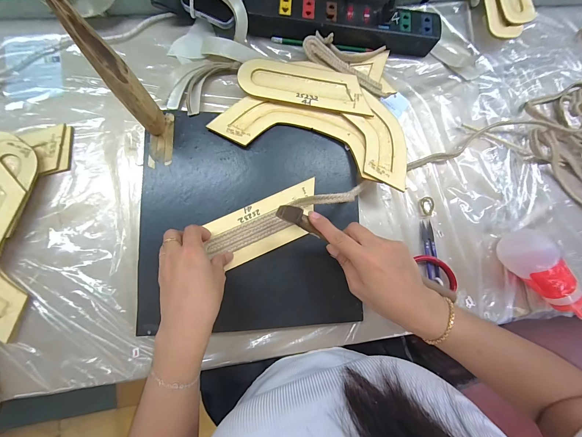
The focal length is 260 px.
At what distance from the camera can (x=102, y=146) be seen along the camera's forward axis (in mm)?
380

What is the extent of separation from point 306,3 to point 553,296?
0.563 meters

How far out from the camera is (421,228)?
0.415m

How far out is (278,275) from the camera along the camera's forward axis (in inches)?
14.47

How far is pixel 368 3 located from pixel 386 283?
16.40 inches

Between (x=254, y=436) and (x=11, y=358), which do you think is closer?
(x=254, y=436)

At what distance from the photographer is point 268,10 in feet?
1.279

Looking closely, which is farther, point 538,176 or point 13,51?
point 538,176

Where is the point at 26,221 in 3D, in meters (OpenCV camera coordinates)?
(-0.352, 0.005, 0.352)

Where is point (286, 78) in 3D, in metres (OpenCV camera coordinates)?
(-0.007, -0.211, 0.399)

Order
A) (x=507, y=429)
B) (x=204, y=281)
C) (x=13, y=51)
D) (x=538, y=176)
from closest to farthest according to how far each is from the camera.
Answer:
(x=204, y=281) → (x=507, y=429) → (x=13, y=51) → (x=538, y=176)

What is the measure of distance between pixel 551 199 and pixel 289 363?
1.642 ft

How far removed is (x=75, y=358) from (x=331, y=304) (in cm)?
35.1

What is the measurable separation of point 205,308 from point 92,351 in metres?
0.221

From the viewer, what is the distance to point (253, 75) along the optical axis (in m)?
0.393

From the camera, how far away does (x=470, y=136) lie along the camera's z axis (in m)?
0.436

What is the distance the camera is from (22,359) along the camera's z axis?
0.345m

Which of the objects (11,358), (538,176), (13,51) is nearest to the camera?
(11,358)

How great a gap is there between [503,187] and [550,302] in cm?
18.8

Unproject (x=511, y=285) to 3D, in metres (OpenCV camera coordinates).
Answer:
(0.343, 0.105, 0.411)

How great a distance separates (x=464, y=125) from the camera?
0.438 metres

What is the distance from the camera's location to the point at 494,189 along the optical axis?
43.3 centimetres

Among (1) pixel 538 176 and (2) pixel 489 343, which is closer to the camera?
(2) pixel 489 343
